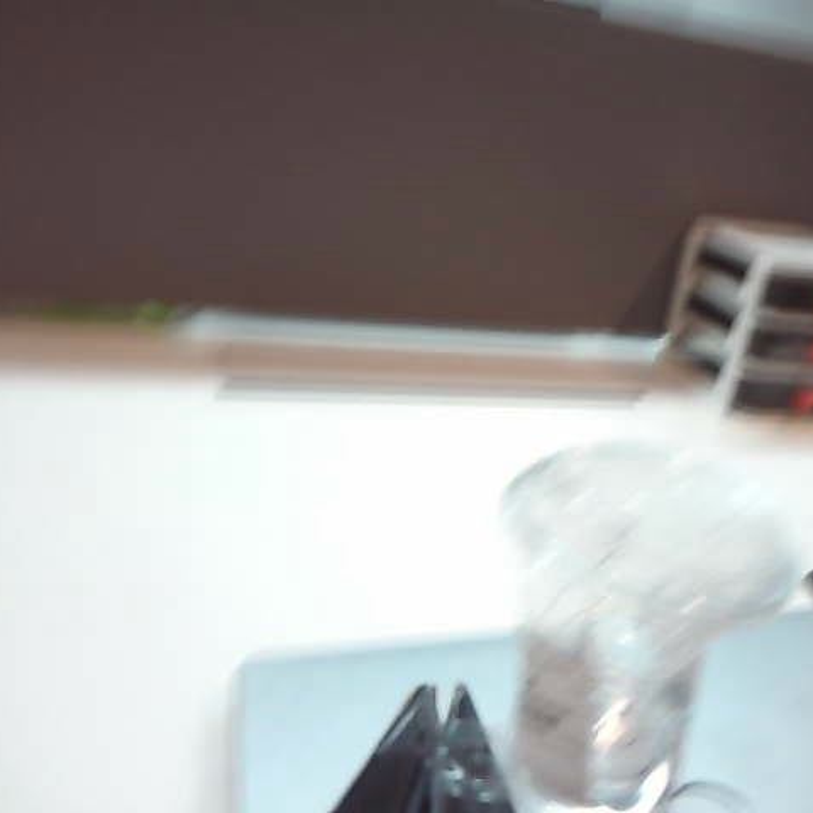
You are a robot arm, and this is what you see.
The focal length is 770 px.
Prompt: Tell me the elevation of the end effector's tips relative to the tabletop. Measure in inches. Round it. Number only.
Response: 7

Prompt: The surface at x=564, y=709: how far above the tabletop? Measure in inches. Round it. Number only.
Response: 4

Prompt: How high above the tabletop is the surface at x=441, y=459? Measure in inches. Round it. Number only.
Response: 0

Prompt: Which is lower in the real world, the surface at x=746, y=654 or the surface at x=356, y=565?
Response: surface at x=356, y=565

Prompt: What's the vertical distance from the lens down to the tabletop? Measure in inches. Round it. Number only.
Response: 10

